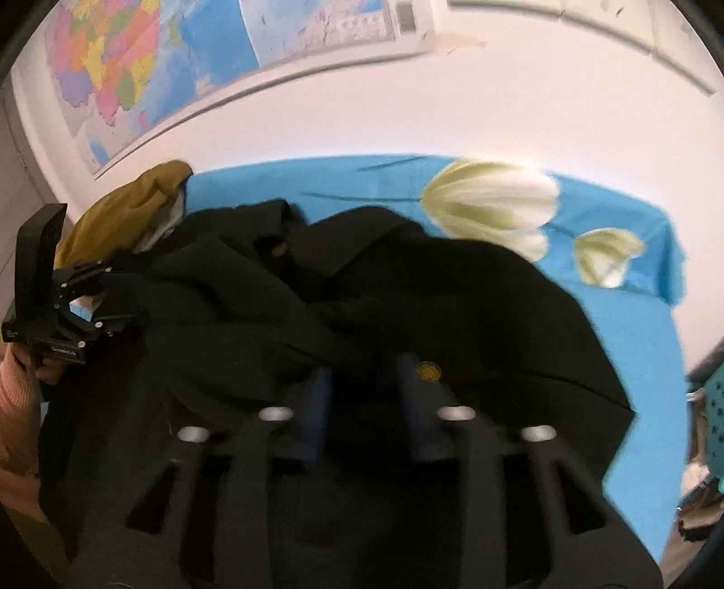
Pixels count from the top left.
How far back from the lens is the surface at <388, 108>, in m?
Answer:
I'd say 0.197 metres.
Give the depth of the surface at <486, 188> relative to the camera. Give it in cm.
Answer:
Depth: 20.1 centimetres.
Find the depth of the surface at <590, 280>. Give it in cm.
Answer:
The camera is 19.0 centimetres from the surface at <590, 280>.
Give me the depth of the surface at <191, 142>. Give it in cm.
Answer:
It's about 29.2 centimetres away.
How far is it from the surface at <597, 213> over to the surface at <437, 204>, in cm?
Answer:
Close to 14.6 centimetres.
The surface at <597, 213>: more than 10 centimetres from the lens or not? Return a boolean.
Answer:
true
